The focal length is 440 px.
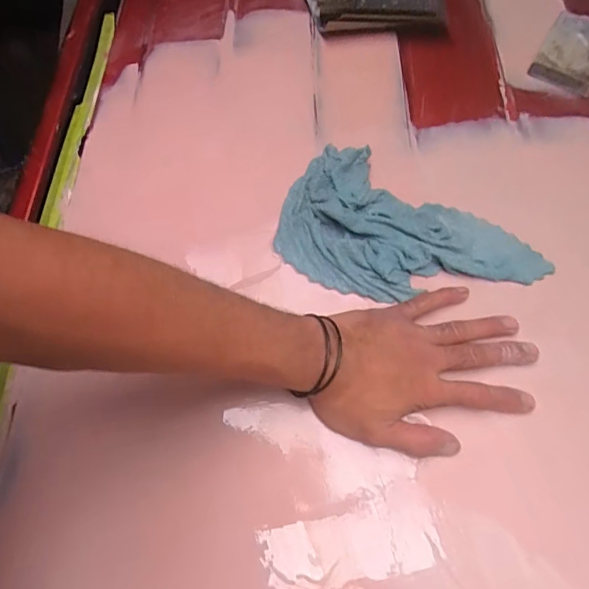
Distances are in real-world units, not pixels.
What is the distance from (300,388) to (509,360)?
0.18 m

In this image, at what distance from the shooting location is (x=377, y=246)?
41.7 cm

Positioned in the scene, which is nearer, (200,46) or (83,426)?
(83,426)

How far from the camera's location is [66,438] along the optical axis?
393 mm

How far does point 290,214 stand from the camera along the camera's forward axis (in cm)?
43.5

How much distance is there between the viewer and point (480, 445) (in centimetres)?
36.9

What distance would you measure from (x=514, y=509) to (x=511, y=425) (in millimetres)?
64

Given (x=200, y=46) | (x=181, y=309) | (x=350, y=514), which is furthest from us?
(x=200, y=46)

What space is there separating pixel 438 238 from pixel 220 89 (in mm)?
342

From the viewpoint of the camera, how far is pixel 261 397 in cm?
37.1

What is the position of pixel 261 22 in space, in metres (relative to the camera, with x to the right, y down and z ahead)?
(-0.045, -0.356, 0.560)

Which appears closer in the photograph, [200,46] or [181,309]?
[181,309]

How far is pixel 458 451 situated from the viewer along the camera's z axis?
36.3 centimetres

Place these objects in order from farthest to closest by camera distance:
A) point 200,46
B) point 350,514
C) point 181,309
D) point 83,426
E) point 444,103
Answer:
point 200,46
point 444,103
point 83,426
point 350,514
point 181,309

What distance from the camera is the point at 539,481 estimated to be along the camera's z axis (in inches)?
14.35

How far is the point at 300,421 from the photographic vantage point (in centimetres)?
37.1

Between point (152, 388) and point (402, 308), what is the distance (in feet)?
0.78

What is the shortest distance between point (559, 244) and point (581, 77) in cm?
20.7

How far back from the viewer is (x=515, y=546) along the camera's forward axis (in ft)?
1.14

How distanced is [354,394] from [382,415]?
27mm

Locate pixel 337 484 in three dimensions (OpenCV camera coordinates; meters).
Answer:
(0.034, 0.155, 0.362)

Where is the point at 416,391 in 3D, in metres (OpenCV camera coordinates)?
(0.097, 0.077, 0.355)
